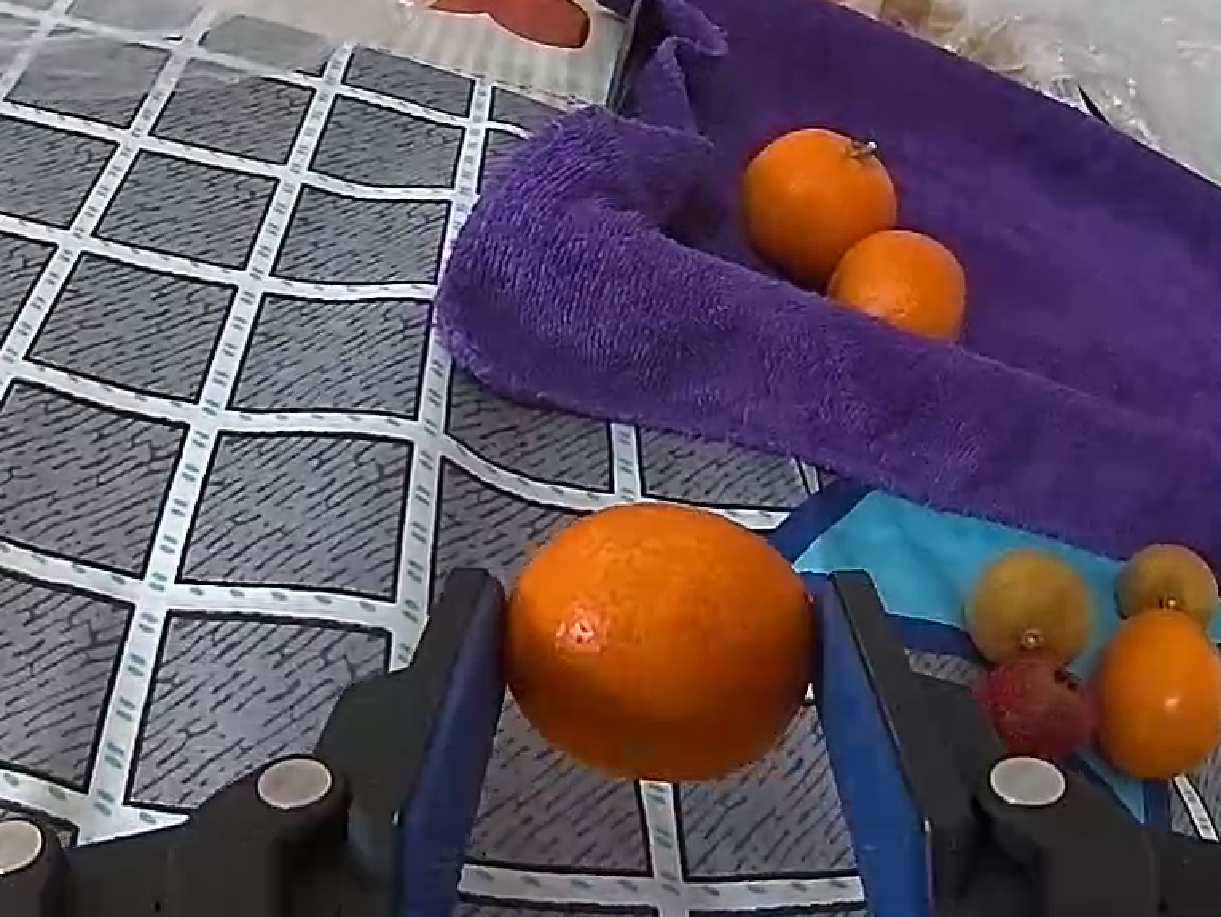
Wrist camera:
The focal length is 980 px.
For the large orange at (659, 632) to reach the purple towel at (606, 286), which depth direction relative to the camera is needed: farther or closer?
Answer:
Farther
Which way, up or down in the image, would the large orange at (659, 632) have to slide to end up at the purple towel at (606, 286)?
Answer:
Up
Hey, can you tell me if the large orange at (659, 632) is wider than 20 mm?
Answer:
Yes
